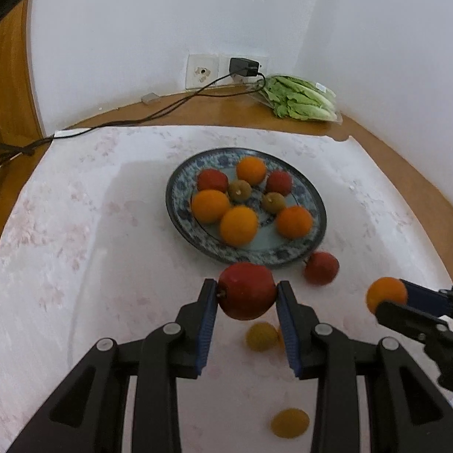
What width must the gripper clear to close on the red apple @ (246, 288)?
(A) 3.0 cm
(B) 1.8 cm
A
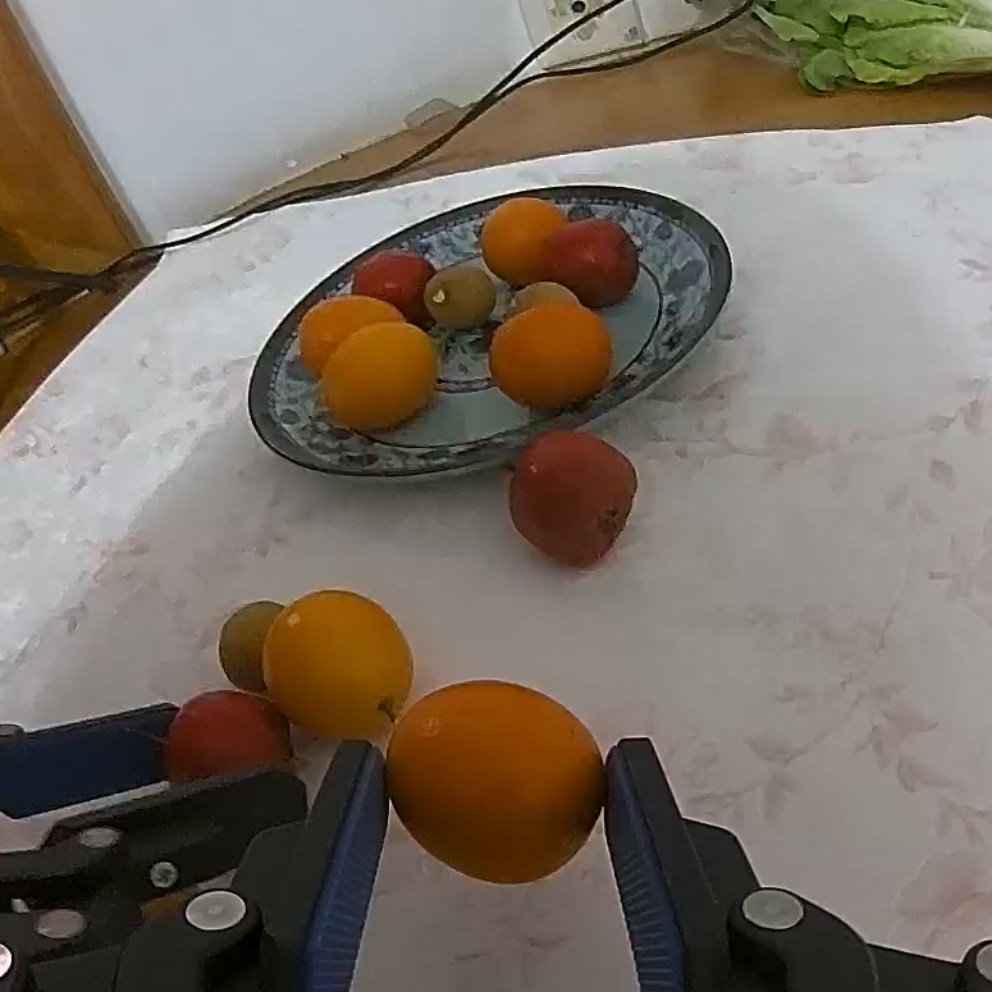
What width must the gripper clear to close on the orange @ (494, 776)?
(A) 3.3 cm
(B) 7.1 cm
A
